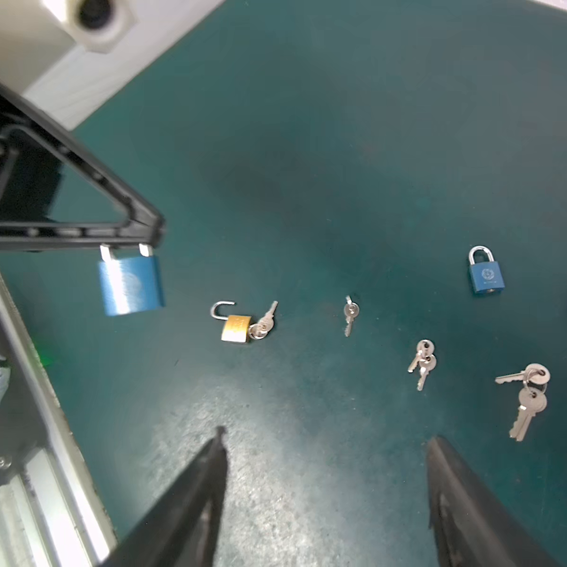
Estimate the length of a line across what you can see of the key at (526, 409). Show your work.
True size ≈ 4.1 cm
Edges: (511, 437), (538, 390)
Size in the image = sqrt((538 - 511)^2 + (437 - 390)^2) = 54 px
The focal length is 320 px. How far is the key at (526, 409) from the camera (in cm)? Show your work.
Depth = focal length * true size / size in the image = 320 * 4.1 / 54 = 24.3 cm
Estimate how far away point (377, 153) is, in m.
0.37
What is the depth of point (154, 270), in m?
0.15
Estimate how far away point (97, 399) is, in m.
0.32
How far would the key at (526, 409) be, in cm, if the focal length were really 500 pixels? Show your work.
Depth = focal length * true size / size in the image = 500 * 4.1 / 54 = 38.0 cm
